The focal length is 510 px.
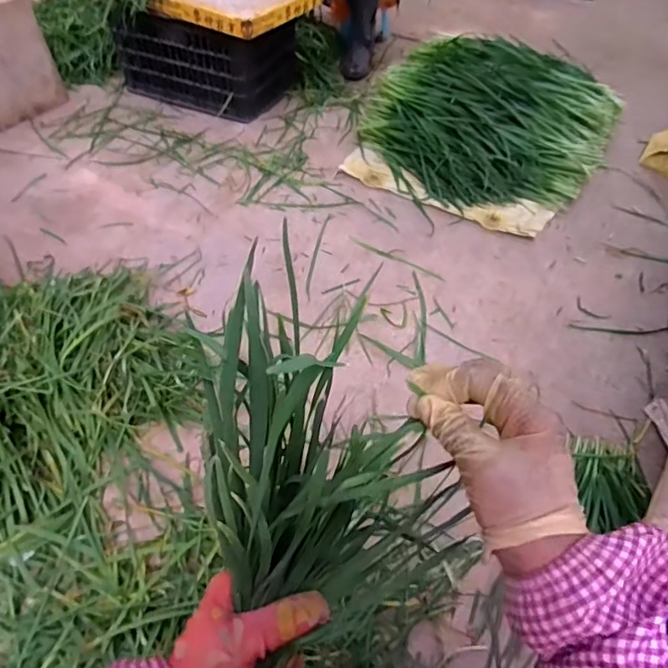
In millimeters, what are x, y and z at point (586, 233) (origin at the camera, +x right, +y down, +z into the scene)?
(563, -225, 1141)

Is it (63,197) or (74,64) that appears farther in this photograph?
(74,64)

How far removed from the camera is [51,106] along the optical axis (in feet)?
4.663

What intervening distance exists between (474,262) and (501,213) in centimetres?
16.0

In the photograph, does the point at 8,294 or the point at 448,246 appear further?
the point at 448,246

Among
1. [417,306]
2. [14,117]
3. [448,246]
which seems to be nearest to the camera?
[417,306]

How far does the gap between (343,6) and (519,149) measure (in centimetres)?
74.9

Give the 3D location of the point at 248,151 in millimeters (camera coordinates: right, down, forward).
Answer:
(-221, -472, 1320)

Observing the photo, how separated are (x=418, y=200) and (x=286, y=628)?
1034 millimetres

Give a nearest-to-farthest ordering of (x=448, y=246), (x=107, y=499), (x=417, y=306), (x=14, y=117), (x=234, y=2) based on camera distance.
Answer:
(x=107, y=499)
(x=417, y=306)
(x=448, y=246)
(x=234, y=2)
(x=14, y=117)

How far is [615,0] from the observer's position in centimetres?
193.6

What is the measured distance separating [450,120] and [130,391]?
935 mm

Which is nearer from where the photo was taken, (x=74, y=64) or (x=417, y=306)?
(x=417, y=306)

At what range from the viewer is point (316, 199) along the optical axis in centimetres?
120.3

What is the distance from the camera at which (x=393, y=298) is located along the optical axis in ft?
3.315

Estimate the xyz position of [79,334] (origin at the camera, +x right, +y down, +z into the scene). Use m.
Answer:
(-0.415, 0.001, 0.837)

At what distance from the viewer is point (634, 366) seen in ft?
3.019

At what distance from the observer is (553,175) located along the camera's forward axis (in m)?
1.194

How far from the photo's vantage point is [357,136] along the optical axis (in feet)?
4.450

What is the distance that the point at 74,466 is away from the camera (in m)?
0.770

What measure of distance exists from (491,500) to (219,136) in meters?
1.307

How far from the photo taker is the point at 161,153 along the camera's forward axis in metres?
1.319

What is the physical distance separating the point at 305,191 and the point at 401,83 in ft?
1.277
